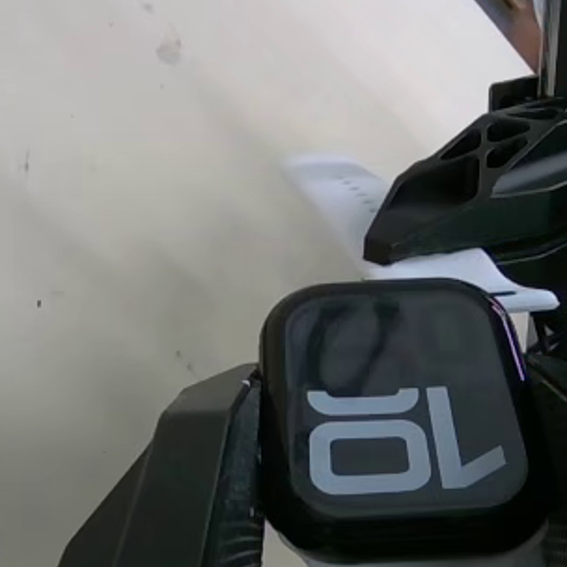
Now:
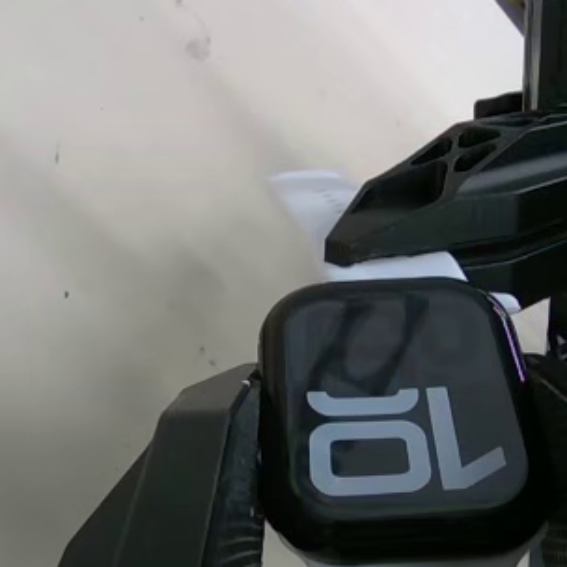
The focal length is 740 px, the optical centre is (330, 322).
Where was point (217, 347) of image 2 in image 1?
[194, 351]
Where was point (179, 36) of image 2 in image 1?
[152, 41]
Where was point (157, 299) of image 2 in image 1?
[135, 307]
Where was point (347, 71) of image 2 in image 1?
[325, 71]
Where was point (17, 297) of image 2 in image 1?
out of view
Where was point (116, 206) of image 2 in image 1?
[91, 214]
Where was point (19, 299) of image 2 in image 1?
out of view
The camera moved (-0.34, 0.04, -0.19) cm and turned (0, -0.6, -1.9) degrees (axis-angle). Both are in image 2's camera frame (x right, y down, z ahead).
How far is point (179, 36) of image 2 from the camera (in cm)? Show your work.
In image 1: (152, 41)
Lens distortion: small
Corrected for the turn = (152, 41) rotated by (0, 0.6, 1.9) degrees = (170, 36)
Parallax in x = 170 - 179 = -9 px, too small to triangulate
Depth by eye ≈ 27.9 cm
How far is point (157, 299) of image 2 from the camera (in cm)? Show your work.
In image 1: (135, 307)
Lens distortion: small
Corrected for the turn = (135, 307) rotated by (0, 0.6, 1.9) degrees = (144, 301)
Parallax in x = 144 - 157 = -13 px
Pixels from centre = 144 - 330 = -186 px
Depth = (focal length · move right - pixels from centre · move ahead) / parallax = (740 · (-0.34) - (-186) · (-0.19)) / (-13) = (-251.6 - 35.34) / (-13) = -286.94 / (-13) = 22.1 cm
